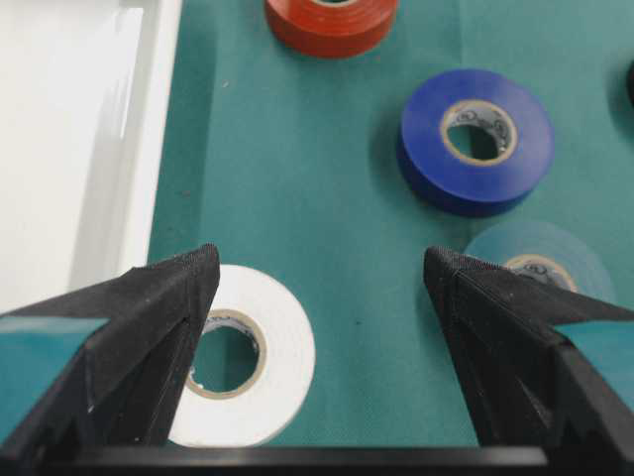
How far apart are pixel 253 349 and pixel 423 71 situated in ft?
0.57

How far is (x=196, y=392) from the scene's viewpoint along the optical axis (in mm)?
247

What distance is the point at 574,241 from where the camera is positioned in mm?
285

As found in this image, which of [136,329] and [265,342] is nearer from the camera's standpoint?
[136,329]

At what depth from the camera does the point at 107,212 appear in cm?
29.2

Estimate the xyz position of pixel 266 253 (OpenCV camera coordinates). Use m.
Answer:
(-0.018, 0.009, 0.291)

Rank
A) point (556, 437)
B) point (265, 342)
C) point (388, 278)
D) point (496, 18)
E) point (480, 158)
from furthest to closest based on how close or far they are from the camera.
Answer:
point (496, 18) > point (480, 158) > point (388, 278) > point (265, 342) > point (556, 437)

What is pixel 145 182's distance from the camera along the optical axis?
0.827ft

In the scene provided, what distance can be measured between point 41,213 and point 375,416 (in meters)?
0.18

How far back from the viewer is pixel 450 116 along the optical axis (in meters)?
0.31

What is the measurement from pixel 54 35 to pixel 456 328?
0.28 metres

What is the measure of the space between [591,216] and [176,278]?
243 millimetres

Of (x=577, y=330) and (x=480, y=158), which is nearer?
(x=577, y=330)

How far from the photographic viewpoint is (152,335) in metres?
0.12

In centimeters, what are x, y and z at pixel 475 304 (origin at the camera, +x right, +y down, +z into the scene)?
(3.4, 1.4, 12.7)

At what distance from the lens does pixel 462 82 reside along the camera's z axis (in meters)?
0.31

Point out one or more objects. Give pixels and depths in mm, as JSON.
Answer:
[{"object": "white roll", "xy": [266, 358], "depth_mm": 254}]

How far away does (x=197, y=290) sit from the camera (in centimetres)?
14.8
